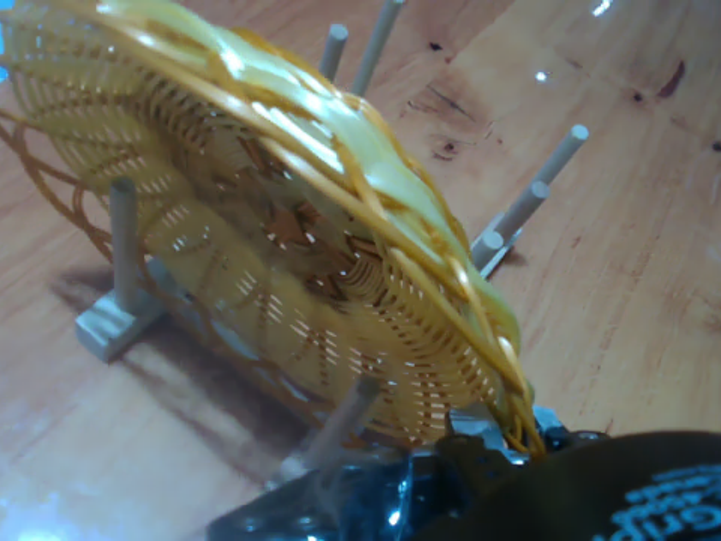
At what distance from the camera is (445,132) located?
46.3cm

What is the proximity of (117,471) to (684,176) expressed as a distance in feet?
1.427

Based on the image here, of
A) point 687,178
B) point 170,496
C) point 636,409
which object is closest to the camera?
point 170,496

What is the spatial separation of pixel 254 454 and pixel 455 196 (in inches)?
8.25

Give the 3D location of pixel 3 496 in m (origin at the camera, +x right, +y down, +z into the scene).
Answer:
(-0.146, 0.093, 0.284)

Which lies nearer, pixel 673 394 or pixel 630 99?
pixel 673 394

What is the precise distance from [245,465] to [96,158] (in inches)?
6.41

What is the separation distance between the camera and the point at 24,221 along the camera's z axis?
1.144ft

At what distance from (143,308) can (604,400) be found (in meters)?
0.256

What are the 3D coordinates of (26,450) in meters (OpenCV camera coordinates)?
(-0.142, 0.076, 0.295)

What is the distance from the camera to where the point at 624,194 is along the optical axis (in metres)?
0.478

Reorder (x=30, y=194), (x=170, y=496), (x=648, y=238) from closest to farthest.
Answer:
(x=170, y=496)
(x=30, y=194)
(x=648, y=238)

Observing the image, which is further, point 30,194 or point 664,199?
point 664,199

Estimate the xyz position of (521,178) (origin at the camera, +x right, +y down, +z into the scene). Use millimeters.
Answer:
(110, -63, 460)

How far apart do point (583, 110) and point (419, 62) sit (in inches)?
5.18

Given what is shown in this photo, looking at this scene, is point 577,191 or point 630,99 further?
point 630,99

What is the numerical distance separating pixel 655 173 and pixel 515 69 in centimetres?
13.0

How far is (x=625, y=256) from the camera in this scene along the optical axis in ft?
1.469

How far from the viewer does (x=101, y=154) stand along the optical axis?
0.211 m

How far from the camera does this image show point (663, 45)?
59.0 centimetres

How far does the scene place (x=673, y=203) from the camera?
19.18 inches

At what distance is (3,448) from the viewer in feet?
0.962

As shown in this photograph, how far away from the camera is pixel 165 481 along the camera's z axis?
30.3 centimetres
